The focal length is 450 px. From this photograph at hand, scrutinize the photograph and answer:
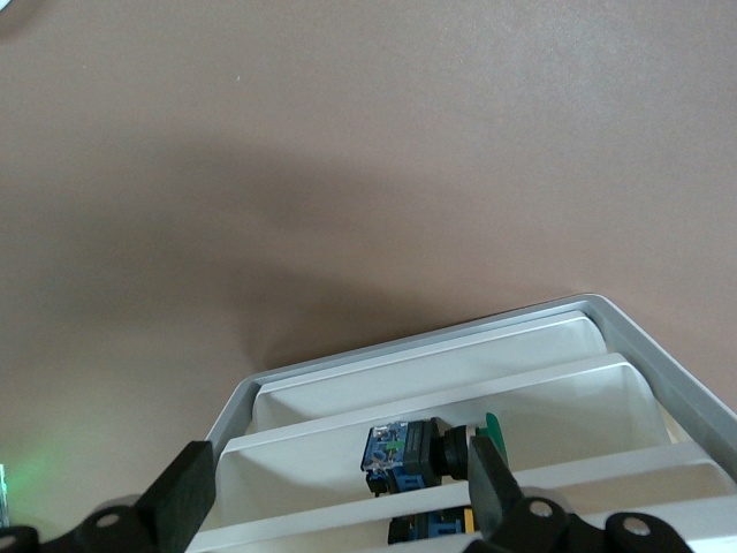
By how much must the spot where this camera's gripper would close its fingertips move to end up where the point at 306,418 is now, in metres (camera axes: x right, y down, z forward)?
(-0.040, 0.043, 0.177)

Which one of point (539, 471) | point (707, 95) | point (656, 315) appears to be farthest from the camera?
point (656, 315)

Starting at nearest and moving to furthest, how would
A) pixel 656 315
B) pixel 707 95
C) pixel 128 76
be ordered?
pixel 707 95, pixel 128 76, pixel 656 315

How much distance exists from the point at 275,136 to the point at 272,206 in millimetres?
48

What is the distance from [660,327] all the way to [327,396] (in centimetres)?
25.5

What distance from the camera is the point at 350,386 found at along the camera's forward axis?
0.335 meters

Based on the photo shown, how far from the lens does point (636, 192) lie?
29.5cm

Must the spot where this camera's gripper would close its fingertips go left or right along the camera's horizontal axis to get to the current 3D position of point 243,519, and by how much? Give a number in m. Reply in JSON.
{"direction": "left", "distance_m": 0.068}

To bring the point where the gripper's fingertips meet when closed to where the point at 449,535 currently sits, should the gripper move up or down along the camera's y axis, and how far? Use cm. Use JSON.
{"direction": "down", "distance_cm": 4.5}

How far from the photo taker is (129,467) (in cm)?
42.6

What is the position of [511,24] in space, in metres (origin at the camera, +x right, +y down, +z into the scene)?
(0.083, -0.153, 0.263)

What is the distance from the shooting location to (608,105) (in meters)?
0.275

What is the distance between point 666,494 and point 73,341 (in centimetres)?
42.4

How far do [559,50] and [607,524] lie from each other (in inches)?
10.35

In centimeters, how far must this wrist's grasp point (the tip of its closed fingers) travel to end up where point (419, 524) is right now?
6.8

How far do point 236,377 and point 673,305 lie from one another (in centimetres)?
34.5

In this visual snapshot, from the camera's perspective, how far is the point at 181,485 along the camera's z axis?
126 millimetres

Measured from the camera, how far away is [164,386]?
38.6 cm

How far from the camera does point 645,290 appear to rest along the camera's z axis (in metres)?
0.320

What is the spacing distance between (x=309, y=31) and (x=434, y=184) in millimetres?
123

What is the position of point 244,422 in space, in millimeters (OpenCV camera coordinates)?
(-93, 102, 323)

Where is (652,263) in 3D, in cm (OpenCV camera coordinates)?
(19.7, -1.3, 31.2)

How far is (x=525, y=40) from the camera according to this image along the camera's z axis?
10.45 inches

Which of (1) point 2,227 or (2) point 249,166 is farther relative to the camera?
(1) point 2,227

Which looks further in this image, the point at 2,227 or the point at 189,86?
the point at 2,227

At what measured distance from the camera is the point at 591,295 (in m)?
0.320

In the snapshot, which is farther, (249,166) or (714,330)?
(714,330)
